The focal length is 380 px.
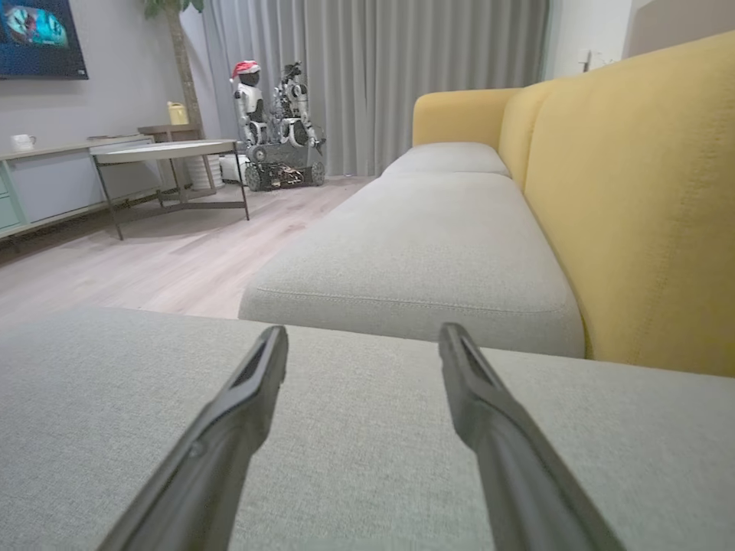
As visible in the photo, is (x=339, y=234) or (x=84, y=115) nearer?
(x=339, y=234)

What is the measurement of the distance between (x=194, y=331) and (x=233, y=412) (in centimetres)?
41.3

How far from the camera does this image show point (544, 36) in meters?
3.06

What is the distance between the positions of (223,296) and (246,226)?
3.227ft

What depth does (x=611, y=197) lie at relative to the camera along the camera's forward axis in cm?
55.4

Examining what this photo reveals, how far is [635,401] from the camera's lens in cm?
30.1

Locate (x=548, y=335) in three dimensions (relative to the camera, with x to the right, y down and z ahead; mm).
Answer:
(259, 86, 539)

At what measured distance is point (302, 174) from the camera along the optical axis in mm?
3350

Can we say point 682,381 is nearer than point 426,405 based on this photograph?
No

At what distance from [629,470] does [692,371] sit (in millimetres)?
309

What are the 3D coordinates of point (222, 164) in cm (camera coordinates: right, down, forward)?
(-135.4, -102.6, 355.7)

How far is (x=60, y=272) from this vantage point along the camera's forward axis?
5.502 feet

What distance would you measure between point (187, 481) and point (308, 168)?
137.18 inches

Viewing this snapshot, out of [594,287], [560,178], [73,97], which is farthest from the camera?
[73,97]

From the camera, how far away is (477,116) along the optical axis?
2592mm

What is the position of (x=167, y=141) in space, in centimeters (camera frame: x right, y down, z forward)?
(-143.8, -96.2, 272.9)

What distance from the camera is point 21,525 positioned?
0.21 m

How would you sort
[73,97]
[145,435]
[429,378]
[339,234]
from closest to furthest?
1. [145,435]
2. [429,378]
3. [339,234]
4. [73,97]

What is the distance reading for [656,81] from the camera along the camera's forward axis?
1.652 feet

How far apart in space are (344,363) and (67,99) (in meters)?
3.03

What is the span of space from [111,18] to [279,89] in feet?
4.12

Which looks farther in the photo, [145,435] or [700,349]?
[700,349]

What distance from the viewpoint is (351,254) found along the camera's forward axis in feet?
2.24
